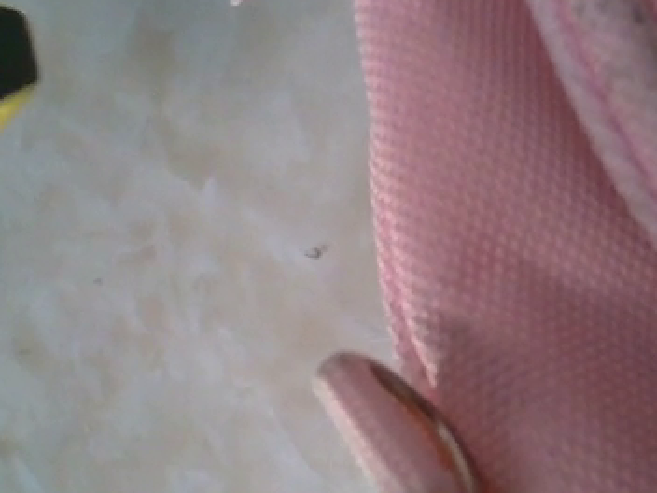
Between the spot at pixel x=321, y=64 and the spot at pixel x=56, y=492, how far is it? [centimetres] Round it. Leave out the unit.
17
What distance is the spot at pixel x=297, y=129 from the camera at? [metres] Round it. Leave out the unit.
0.20
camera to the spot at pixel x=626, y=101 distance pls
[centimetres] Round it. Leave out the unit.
8
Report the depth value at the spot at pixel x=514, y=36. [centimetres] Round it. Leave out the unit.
8
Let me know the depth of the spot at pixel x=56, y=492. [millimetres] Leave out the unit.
253
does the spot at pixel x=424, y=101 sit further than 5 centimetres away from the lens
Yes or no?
yes
